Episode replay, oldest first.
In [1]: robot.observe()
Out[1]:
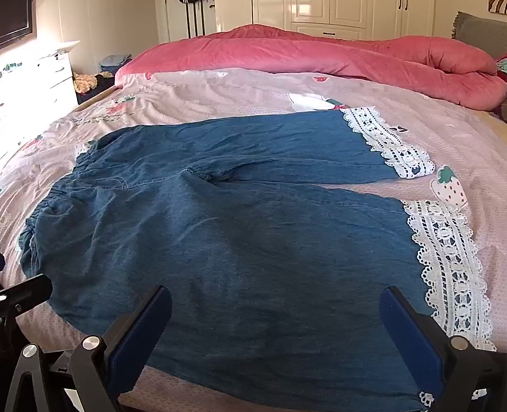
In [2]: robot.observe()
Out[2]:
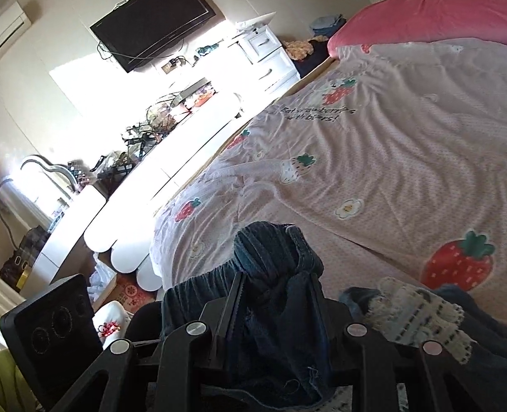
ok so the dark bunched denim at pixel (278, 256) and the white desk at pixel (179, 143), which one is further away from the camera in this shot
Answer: The white desk
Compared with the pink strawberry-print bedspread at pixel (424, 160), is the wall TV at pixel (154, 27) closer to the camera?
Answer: No
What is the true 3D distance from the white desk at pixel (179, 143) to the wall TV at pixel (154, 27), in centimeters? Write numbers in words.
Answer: Eighty-nine centimetres
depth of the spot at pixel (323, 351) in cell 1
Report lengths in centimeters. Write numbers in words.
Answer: Fourteen centimetres
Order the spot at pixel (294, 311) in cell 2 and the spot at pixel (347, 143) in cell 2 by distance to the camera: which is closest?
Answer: The spot at pixel (294, 311) in cell 2
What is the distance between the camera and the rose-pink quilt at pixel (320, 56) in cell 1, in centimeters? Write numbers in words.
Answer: Sixty-six centimetres
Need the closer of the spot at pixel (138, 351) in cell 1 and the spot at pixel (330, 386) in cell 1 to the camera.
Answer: The spot at pixel (138, 351) in cell 1
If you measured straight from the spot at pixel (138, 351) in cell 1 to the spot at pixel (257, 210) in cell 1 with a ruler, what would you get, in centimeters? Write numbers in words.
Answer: Seventeen centimetres
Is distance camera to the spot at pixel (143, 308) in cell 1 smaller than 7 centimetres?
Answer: No
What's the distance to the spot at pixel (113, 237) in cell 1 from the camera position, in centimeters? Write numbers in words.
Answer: Twenty-two centimetres
